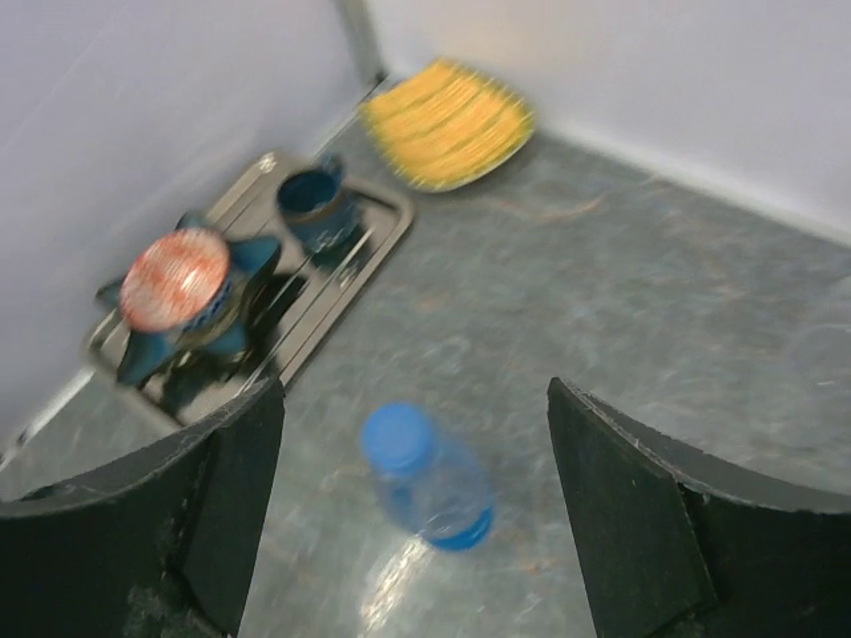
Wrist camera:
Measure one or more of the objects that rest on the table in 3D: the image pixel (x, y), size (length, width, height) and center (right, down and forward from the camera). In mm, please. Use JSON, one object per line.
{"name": "blue plastic bottle", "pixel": [427, 481], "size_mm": [50, 48, 221], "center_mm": [14, 116, 324]}

